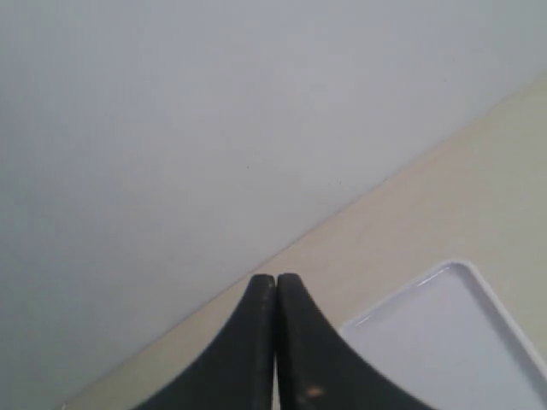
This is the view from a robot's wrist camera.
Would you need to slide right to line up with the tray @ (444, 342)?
Yep.
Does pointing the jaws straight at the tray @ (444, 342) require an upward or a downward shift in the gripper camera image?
down
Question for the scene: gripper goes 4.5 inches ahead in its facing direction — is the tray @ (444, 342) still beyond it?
Yep.
